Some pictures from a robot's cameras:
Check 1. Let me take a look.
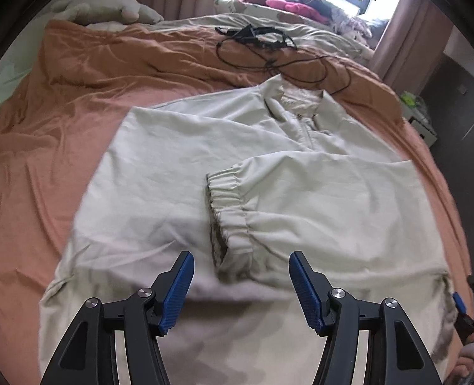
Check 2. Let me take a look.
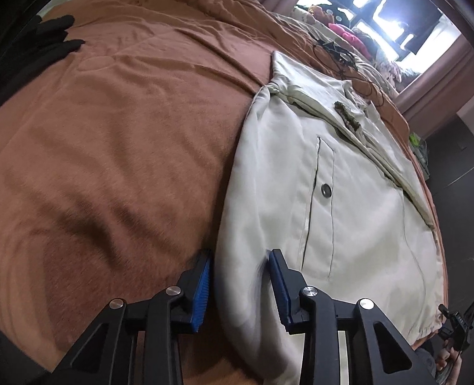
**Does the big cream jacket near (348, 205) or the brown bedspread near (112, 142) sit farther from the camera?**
The big cream jacket.

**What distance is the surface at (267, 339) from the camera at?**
Approximately 3.2 inches.

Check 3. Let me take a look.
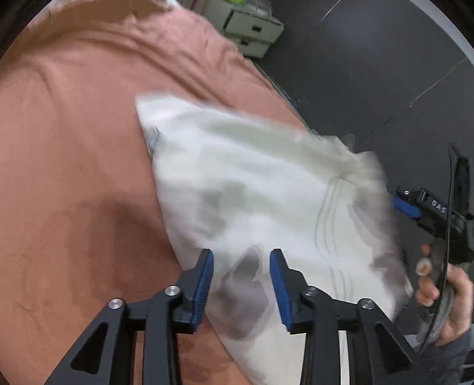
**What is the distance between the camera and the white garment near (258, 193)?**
Approximately 6.8 inches.

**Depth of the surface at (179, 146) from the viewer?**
Approximately 6.2 inches.

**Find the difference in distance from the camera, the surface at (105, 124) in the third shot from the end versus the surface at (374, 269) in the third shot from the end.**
Approximately 3.9 inches.

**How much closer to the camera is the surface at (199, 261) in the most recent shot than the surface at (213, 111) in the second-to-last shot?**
3.2 inches.

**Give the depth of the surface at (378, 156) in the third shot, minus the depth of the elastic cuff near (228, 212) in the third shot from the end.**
25.9 inches.

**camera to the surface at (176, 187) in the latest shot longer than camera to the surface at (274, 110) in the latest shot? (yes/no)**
No.

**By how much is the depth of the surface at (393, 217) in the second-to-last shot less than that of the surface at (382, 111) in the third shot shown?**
19.9 inches.

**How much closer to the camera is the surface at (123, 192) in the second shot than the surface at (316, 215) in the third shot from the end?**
4.6 inches.

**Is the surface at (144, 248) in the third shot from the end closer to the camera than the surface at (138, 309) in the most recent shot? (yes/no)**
No.

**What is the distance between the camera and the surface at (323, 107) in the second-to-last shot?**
Approximately 10.5 inches.

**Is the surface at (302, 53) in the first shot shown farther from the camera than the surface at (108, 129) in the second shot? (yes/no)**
Yes.

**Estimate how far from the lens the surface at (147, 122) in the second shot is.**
Approximately 5.7 inches.

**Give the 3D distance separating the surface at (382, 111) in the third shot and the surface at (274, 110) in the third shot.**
Approximately 35.0 inches.

